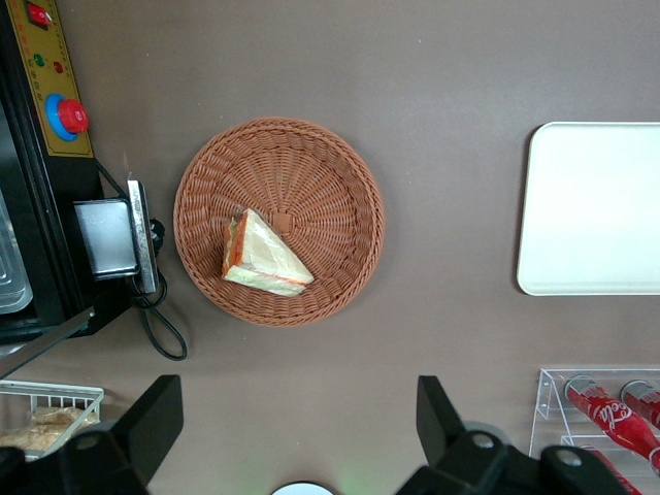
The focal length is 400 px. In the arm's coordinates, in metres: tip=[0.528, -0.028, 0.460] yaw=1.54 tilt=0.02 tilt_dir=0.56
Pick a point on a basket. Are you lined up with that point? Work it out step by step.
Basket: at (287, 169)
Going straight down, the gripper lands at: (320, 235)
Gap right in the picture ≈ -0.046 m
Gap up in the picture ≈ 0.096 m
Picture right, in the arm's axes = (cos(yaw), sin(yaw)) = (cos(1.54), sin(1.54)) = (0.031, 1.000)
Picture up, in the arm's axes = (-sin(yaw), cos(yaw)) = (-1.000, 0.031)
Move = gap right × picture right + gap up × picture up = -0.046 × (0.031, 1.000) + 0.096 × (-1.000, 0.031) = (-0.097, -0.043) m
Target = tip + move = (0.528, -0.028) + (-0.097, -0.043) = (0.431, -0.071) m
Distance to move = √((-0.097)² + (-0.043)²) = 0.106 m
Lined up (within 0.02 m)? 0.106 ≥ 0.02, so no
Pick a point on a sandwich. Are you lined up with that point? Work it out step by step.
Sandwich: at (260, 262)
Going straight down, the gripper lands at: (320, 235)
Gap right in the picture ≈ -0.074 m
Gap up in the picture ≈ -0.021 m
Picture right, in the arm's axes = (cos(yaw), sin(yaw)) = (cos(1.54), sin(1.54)) = (0.031, 1.000)
Picture up, in the arm's axes = (-sin(yaw), cos(yaw)) = (-1.000, 0.031)
Move = gap right × picture right + gap up × picture up = -0.074 × (0.031, 1.000) + (-0.021) × (-1.000, 0.031) = (0.019, -0.075) m
Target = tip + move = (0.528, -0.028) + (0.019, -0.075) = (0.547, -0.103) m
Distance to move = √(0.019² + (-0.075)²) = 0.077 m
Lined up (within 0.02 m)? 0.077 ≥ 0.02, so no
